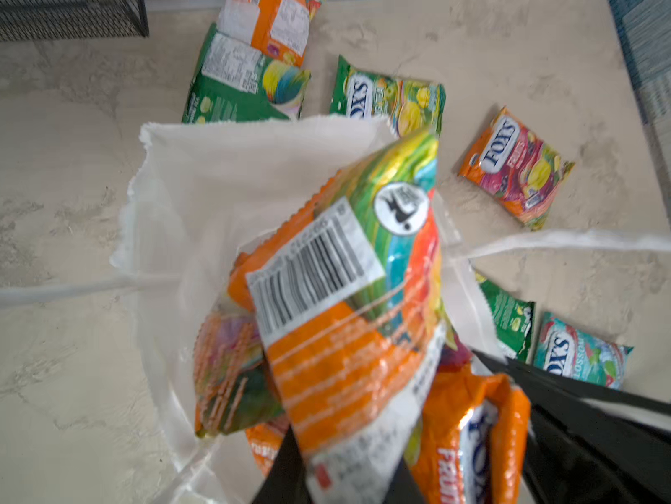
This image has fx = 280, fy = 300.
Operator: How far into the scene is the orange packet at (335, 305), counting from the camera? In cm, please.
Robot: 6.1
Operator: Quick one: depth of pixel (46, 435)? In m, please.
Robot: 0.337
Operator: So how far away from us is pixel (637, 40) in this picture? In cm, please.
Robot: 51.7
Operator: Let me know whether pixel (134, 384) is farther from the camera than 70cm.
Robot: No.
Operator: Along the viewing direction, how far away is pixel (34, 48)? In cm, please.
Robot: 36.4
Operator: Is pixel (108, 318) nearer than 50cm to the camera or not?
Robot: Yes.
